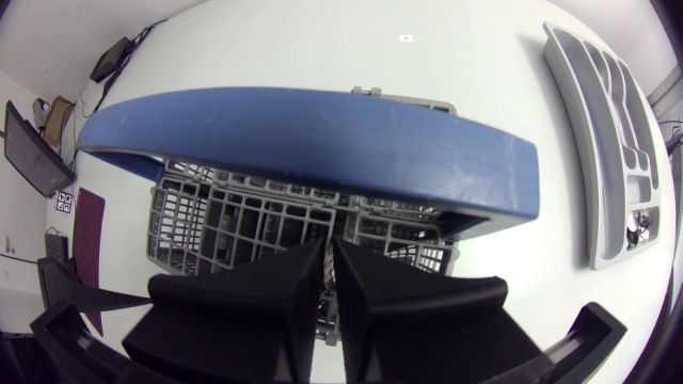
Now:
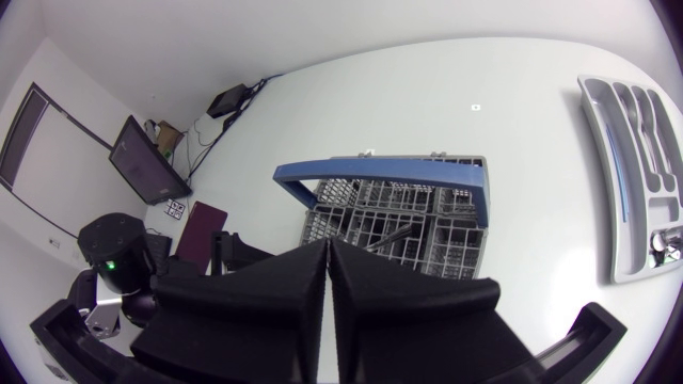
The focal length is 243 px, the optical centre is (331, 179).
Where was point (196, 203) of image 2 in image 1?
[80, 190]
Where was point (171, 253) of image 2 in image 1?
[69, 255]
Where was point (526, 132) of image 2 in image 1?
[478, 75]
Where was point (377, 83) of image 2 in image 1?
[272, 13]
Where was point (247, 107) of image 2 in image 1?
[126, 63]
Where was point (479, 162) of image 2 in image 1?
[445, 111]
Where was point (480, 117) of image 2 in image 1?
[414, 51]
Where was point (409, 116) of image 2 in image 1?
[311, 49]
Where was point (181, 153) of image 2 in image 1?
[70, 129]
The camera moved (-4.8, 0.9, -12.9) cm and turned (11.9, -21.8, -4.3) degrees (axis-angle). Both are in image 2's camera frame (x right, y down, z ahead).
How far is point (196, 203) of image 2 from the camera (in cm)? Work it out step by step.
Same point in image 1: (80, 190)
Lens distortion: too large to triangulate
Estimated depth ≈ 76.8 cm
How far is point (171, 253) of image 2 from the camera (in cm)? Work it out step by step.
Same point in image 1: (69, 255)
Lens distortion: too large to triangulate
Estimated depth ≈ 72.9 cm
